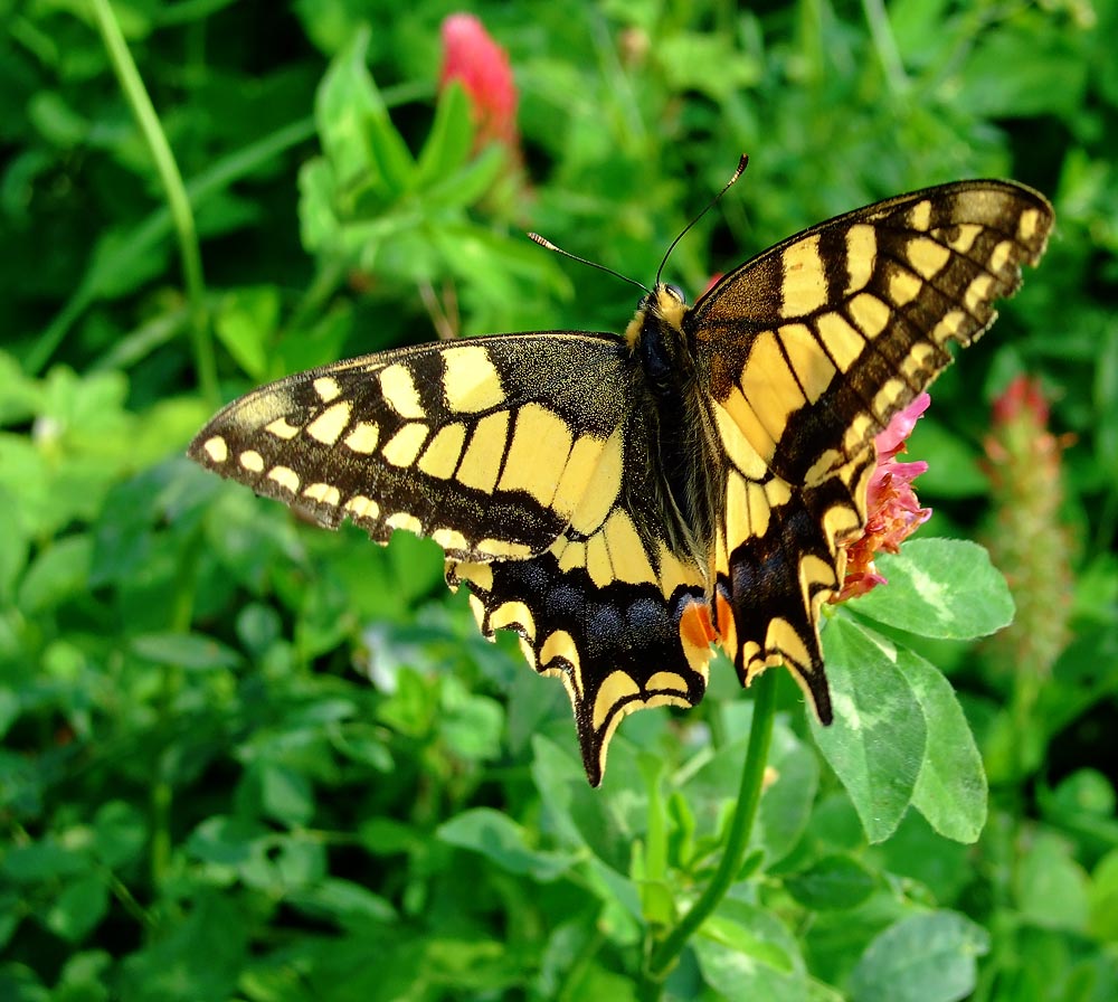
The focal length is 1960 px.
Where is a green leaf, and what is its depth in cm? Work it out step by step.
Position in the image: (871, 726)
Edges: (855, 623), (887, 838)
Apparent size = √((887 − 855)² + (838 − 623)²) = 217 px
True size ≈ 1.9 cm
Distance = focal length × true size / apparent size = 1960 × 1.9 / 217 = 17.2 cm
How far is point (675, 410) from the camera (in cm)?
19.7
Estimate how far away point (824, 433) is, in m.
0.176
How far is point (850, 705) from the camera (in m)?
0.169
